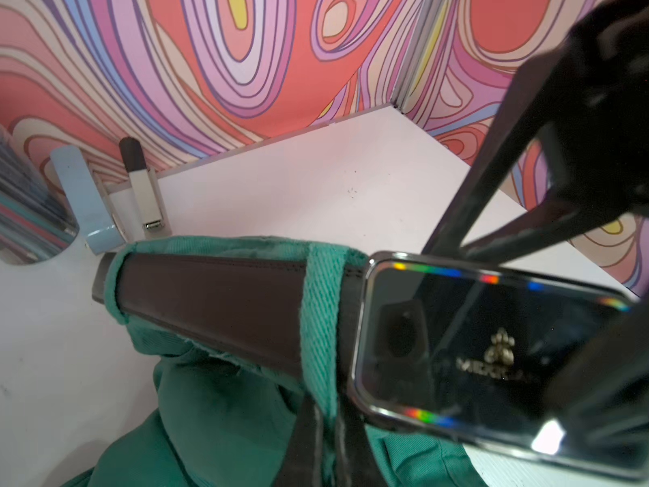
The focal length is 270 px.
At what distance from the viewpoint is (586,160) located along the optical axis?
9.0 cm

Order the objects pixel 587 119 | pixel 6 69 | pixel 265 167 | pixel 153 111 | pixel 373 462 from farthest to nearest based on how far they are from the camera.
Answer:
1. pixel 265 167
2. pixel 153 111
3. pixel 6 69
4. pixel 587 119
5. pixel 373 462

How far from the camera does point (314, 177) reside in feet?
1.70

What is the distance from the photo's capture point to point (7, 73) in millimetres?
304

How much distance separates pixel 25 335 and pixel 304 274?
382 mm

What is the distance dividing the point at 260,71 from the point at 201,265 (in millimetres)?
464

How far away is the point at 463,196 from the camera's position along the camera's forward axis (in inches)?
4.12

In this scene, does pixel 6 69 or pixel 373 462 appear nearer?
pixel 373 462

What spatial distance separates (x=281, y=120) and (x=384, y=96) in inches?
13.12

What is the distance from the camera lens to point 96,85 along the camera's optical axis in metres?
0.36

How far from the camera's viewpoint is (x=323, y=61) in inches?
21.65

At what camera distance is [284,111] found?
569 millimetres

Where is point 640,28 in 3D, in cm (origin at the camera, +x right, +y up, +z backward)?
(8.9, 5.7, -7.6)

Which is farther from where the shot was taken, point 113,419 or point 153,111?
point 153,111

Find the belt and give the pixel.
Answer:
(221,304)

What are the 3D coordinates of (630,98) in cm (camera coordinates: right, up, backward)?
(9.0, 4.0, -8.0)

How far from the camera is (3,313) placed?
11.96 inches
